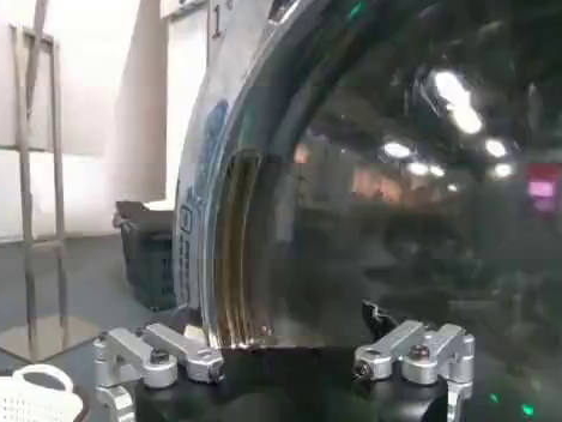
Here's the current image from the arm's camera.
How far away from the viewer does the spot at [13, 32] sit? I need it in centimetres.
118

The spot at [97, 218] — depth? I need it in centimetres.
310

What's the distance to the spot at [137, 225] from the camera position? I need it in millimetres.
1523

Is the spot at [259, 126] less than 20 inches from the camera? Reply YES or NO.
YES.

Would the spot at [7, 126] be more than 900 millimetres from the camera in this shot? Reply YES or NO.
YES.

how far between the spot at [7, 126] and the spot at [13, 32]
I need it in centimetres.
29

